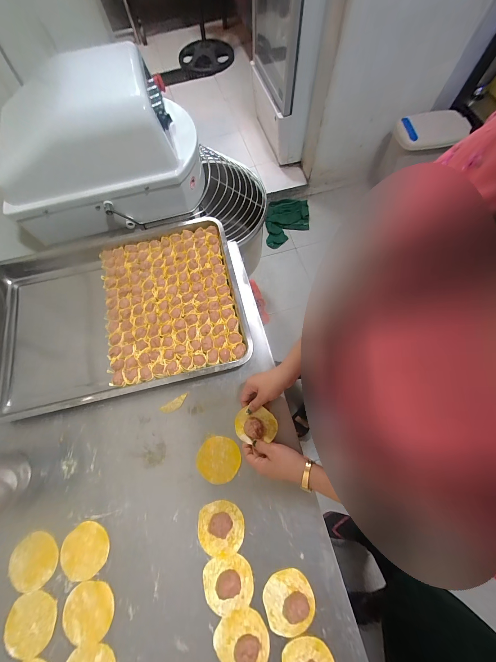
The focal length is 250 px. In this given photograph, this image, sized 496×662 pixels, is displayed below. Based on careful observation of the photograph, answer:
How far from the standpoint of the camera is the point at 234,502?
0.455 meters

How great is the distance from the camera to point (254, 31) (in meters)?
1.892

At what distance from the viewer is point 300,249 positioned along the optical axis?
5.127 ft

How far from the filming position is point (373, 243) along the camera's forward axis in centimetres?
157.4

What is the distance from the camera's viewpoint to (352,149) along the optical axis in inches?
55.79

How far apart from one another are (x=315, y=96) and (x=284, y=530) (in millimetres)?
1548

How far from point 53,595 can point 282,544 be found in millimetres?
393

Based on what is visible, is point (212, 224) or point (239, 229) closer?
point (212, 224)

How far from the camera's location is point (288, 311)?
1.456 meters

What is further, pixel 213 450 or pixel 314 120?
pixel 314 120

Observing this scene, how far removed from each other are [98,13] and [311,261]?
1314 millimetres

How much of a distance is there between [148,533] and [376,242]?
178.6 centimetres

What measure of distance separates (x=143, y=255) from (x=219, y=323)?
26.5cm

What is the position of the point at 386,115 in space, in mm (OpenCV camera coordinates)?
(727, -1131, 1286)

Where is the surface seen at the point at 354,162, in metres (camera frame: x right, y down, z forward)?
(0.653, -1.030, 1.503)

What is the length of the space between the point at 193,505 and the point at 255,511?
0.115m

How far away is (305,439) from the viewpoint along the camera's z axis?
3.925 ft

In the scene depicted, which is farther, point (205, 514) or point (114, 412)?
point (114, 412)

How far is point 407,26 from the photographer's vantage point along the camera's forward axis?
92.6cm

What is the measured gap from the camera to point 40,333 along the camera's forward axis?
2.350 ft

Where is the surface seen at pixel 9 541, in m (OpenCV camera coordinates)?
(-0.508, 0.450, 0.524)

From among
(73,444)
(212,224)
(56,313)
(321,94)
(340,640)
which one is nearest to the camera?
(340,640)

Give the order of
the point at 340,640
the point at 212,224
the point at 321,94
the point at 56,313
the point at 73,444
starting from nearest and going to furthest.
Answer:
the point at 340,640
the point at 73,444
the point at 212,224
the point at 56,313
the point at 321,94
